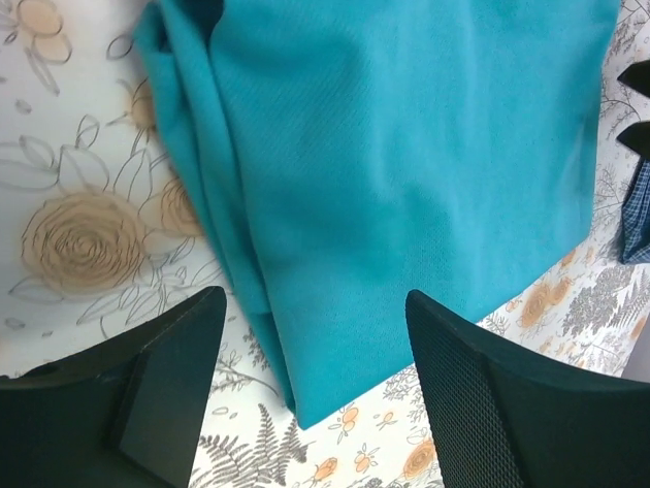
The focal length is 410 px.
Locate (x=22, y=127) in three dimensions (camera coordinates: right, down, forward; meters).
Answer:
(-0.093, -0.036, 0.121)

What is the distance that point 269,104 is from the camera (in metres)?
0.133

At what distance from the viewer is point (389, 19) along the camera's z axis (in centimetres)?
13.9

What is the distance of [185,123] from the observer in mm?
138

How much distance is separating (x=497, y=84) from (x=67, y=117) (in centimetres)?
18.4

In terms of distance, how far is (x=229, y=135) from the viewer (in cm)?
13.7

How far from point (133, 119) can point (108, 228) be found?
0.040 m

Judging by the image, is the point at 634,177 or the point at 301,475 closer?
the point at 301,475

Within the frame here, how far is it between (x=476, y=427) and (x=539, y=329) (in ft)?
1.196

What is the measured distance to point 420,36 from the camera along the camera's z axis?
0.155 meters

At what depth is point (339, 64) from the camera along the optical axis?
13.3 centimetres

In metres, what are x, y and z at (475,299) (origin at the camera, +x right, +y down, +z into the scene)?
(0.082, 0.030, 0.221)

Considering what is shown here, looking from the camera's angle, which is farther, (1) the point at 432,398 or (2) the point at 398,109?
(2) the point at 398,109

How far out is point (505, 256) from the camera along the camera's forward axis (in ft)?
0.782

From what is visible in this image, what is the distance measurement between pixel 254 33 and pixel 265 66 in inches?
0.40

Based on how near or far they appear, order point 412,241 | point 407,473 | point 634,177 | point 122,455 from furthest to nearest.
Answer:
point 634,177, point 407,473, point 412,241, point 122,455

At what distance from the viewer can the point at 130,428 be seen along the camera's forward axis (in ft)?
0.247

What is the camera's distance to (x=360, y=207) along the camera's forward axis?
6.32 inches

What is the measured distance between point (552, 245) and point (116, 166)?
0.844ft

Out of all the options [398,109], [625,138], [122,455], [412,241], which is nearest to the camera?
[122,455]

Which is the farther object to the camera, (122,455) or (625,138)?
(625,138)

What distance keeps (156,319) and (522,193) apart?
21.0cm

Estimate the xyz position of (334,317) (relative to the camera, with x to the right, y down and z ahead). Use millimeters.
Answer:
(4, 33, 184)
